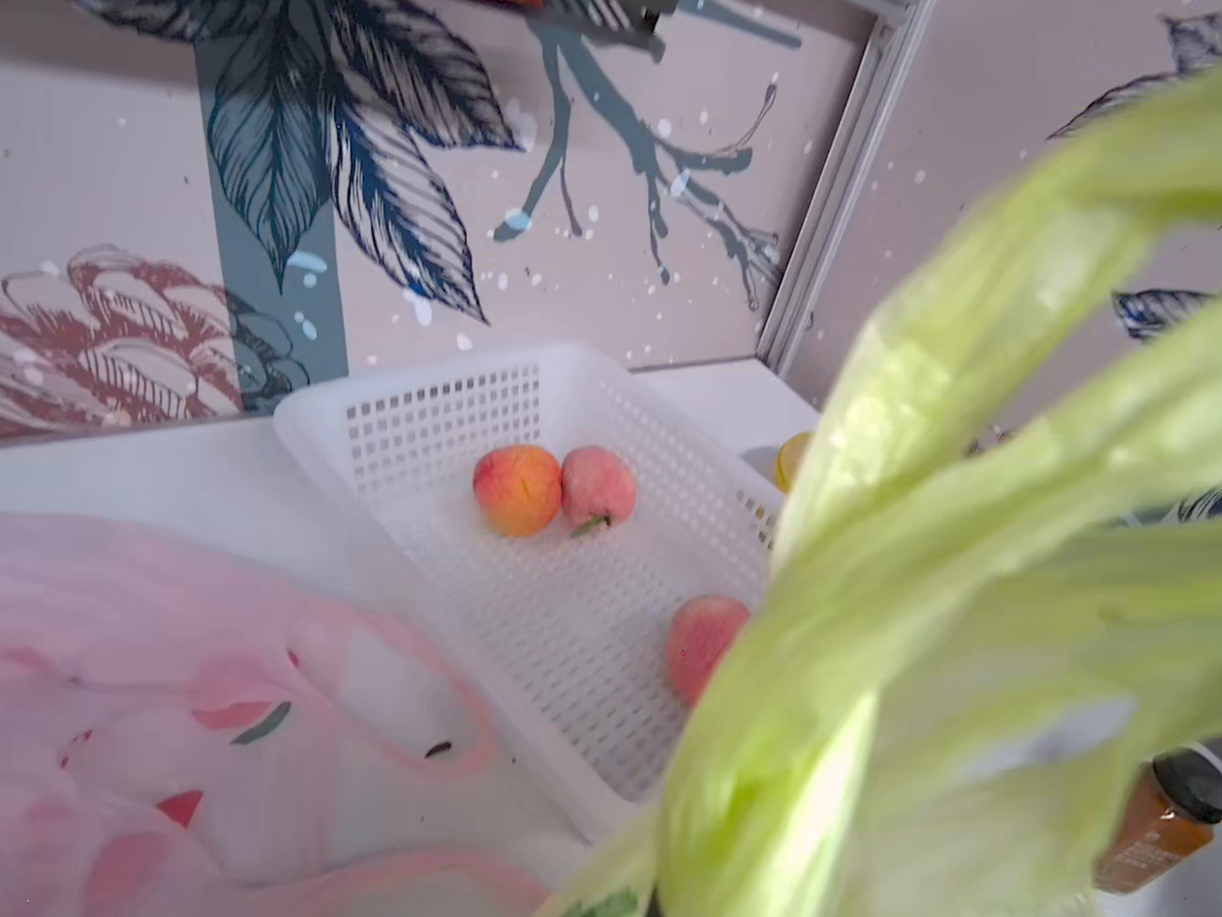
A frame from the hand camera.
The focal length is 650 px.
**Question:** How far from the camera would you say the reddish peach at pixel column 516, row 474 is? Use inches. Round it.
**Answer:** 19 in

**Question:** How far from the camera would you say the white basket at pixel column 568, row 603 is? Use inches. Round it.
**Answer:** 19 in

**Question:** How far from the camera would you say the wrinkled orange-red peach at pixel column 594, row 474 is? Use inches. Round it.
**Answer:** 20 in

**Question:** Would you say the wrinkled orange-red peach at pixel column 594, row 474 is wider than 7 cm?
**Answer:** No

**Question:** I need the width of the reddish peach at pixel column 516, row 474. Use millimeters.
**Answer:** 62 mm

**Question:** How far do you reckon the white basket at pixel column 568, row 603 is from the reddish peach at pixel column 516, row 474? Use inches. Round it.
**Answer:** 4 in

